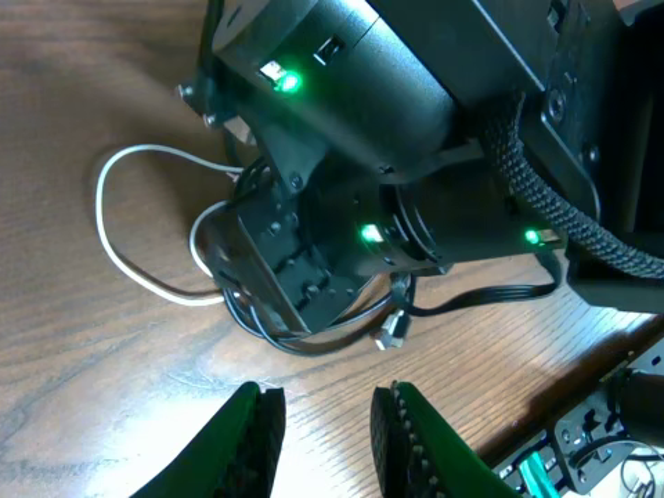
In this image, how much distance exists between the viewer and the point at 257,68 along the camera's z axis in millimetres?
105

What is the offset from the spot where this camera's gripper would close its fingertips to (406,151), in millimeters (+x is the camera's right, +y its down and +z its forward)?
(20, -58, 17)

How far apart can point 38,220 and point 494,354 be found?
14.53 inches

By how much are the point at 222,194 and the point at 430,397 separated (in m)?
0.23

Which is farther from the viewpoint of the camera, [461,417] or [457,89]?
[461,417]

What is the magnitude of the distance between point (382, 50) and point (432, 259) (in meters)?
0.09

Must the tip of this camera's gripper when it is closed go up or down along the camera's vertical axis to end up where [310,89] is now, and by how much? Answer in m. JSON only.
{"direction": "up", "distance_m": 0.071}

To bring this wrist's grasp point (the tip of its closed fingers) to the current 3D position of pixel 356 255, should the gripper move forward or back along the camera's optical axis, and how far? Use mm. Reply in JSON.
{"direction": "forward", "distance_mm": 94}

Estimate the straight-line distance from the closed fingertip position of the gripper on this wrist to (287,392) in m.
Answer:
0.24

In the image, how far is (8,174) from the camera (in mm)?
271

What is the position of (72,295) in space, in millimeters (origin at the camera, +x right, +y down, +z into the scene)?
(-161, 29, 276)

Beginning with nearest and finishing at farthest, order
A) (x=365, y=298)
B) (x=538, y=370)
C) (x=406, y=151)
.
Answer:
(x=406, y=151) < (x=365, y=298) < (x=538, y=370)

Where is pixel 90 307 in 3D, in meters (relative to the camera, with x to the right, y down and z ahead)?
(-0.151, 0.037, 0.279)

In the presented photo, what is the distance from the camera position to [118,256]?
0.29m

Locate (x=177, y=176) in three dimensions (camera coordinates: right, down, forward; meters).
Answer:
(-0.108, -0.051, 0.313)

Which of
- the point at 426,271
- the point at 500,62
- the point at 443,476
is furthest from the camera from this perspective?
the point at 426,271

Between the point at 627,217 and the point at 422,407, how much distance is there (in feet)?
0.24

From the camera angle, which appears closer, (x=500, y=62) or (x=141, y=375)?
(x=500, y=62)

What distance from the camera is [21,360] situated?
260 millimetres

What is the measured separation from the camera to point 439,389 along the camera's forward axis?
0.37 metres

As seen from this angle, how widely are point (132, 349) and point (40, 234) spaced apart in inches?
3.56

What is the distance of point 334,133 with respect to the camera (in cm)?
11.4

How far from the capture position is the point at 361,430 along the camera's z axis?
0.34 m

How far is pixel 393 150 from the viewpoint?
0.369 ft

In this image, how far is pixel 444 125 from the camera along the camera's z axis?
0.11m

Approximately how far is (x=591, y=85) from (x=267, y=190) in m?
0.13

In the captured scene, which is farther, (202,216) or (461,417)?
(461,417)
